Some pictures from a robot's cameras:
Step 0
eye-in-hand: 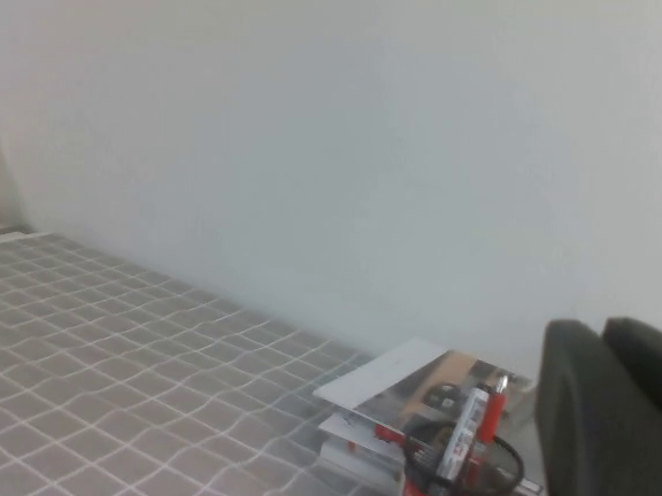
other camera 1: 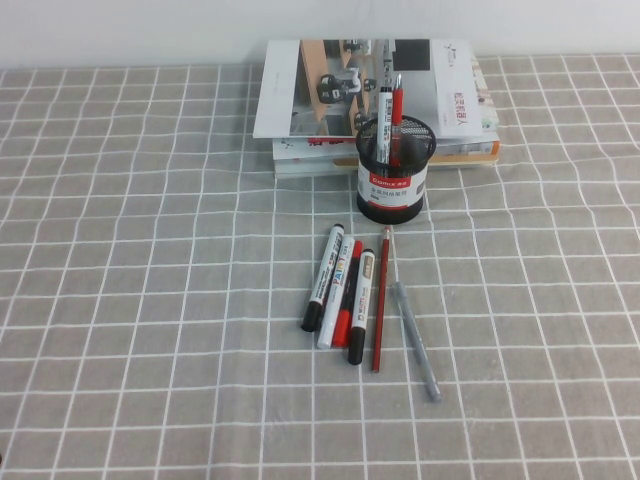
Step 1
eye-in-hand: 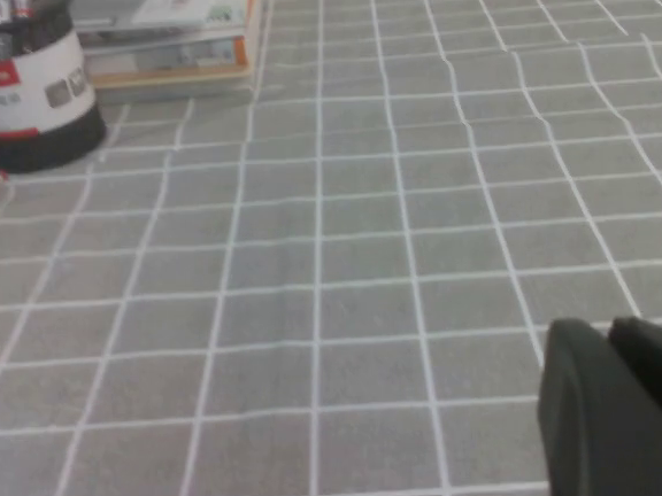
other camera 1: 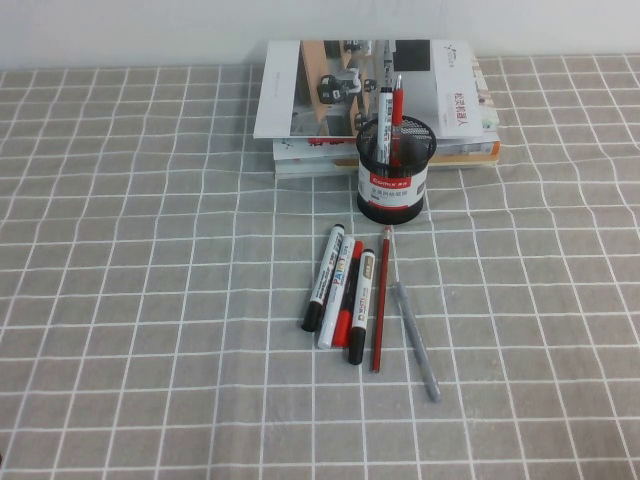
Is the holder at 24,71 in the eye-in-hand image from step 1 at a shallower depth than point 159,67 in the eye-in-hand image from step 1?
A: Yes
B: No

A: Yes

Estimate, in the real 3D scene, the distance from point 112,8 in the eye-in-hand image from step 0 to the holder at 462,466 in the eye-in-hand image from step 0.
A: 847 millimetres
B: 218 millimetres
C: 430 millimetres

A: 847 millimetres

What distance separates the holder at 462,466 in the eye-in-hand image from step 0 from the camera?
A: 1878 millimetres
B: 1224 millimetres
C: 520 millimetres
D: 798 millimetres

C: 520 millimetres

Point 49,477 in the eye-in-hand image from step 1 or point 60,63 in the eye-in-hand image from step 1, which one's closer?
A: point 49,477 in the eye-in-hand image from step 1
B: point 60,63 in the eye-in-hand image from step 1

A: point 49,477 in the eye-in-hand image from step 1

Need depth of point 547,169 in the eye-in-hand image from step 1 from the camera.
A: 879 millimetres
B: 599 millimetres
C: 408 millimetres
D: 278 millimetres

C: 408 millimetres

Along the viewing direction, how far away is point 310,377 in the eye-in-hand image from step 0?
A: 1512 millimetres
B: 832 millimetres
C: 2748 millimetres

B: 832 millimetres

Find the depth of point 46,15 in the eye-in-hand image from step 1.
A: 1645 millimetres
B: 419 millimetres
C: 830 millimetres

B: 419 millimetres

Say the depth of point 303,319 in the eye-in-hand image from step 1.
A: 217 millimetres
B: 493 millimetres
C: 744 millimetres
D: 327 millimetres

D: 327 millimetres

